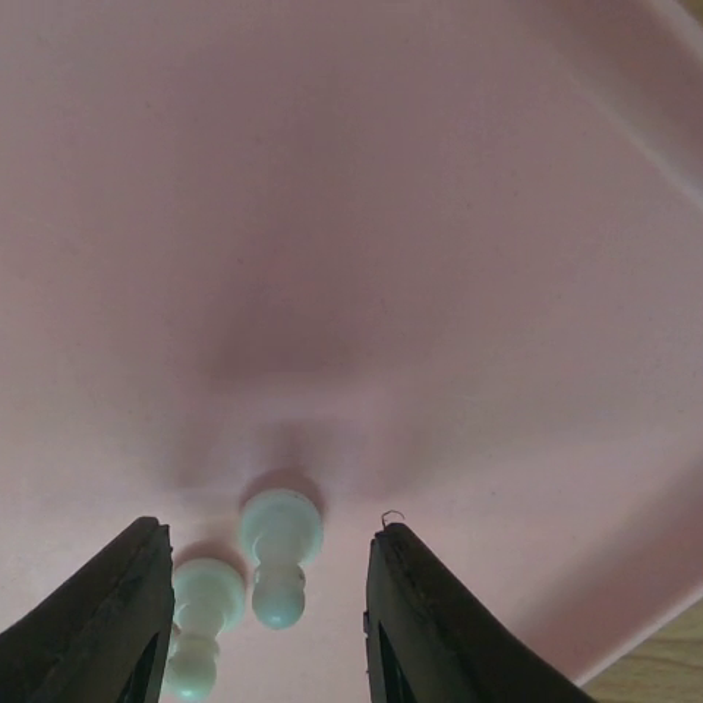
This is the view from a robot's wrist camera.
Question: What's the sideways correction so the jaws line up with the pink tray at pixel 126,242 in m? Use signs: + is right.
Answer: -0.024

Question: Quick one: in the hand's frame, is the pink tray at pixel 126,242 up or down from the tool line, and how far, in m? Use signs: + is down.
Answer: -0.048

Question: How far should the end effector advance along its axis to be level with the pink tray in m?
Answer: 0.019

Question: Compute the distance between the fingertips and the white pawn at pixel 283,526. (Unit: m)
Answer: 0.009

